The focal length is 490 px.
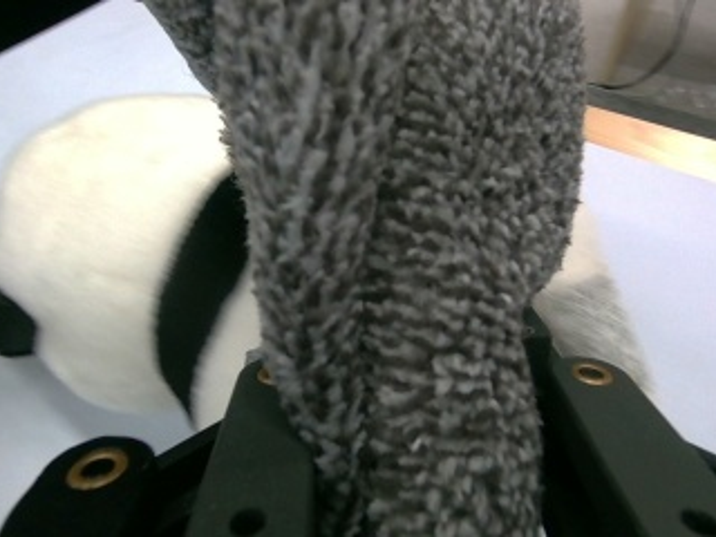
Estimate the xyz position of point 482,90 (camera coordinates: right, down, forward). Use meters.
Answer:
(0.016, -0.023, 0.063)

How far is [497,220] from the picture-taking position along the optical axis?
0.066 meters

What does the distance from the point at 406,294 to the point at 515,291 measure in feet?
0.053

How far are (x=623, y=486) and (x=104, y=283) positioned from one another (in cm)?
15.3

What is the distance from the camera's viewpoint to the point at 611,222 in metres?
0.277

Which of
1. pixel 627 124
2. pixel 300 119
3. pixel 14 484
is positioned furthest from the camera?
pixel 627 124

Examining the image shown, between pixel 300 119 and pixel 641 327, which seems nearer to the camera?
pixel 300 119

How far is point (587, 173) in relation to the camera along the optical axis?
0.304 meters

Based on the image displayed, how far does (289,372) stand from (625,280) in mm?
242

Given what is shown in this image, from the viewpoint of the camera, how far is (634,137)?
34.4 centimetres

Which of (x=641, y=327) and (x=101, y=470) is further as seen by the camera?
(x=641, y=327)

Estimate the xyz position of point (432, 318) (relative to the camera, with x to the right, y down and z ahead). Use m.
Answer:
(0.010, 0.006, 0.062)

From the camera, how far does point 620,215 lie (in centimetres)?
28.0

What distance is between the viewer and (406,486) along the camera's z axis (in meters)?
0.060

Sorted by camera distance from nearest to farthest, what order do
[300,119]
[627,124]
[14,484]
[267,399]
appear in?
[300,119] → [267,399] → [14,484] → [627,124]

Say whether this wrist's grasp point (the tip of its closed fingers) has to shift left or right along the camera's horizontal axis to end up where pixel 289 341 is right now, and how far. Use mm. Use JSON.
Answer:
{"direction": "left", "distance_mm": 19}

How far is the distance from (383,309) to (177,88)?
394 millimetres

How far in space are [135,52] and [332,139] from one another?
462mm

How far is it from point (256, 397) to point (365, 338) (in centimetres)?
2.3

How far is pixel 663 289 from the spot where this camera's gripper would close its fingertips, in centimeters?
20.0

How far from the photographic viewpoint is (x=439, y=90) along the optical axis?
0.060m

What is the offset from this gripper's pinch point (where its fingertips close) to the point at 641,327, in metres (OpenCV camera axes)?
(0.129, 0.021, 0.124)

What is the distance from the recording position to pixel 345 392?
62 millimetres

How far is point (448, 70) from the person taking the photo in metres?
0.060

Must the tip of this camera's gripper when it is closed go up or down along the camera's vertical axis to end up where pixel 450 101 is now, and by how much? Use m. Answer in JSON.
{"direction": "up", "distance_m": 0.030}

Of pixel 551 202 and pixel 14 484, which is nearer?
pixel 551 202

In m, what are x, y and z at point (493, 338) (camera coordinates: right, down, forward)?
(0.018, 0.009, 0.064)
